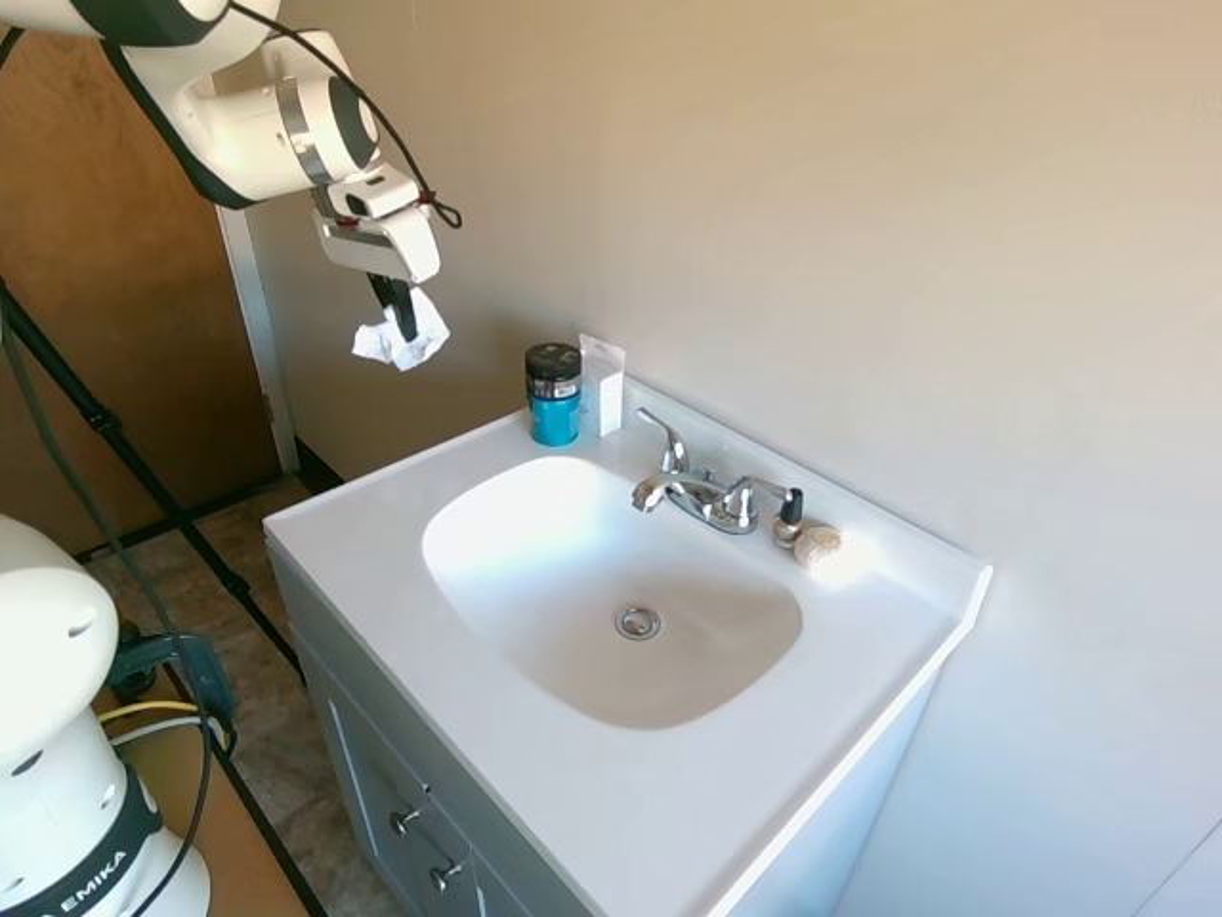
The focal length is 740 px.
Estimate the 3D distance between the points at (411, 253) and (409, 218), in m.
0.037
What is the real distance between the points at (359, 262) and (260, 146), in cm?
21.8
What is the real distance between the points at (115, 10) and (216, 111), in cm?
39.2
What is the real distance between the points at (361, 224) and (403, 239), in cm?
5.5
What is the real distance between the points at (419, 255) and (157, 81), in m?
0.306
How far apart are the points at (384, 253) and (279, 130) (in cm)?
18.0
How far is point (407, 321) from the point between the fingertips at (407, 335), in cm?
2.4
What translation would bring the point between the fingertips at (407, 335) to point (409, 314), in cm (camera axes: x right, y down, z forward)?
0.9, -2.3, -2.2
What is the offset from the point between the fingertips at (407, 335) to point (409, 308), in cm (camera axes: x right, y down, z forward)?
1.0, -2.9, -2.6
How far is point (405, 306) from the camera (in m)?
0.929
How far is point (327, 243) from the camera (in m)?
0.926
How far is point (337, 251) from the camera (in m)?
0.920
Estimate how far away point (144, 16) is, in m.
0.339
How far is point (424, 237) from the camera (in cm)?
82.6
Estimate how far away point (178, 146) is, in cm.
64.2
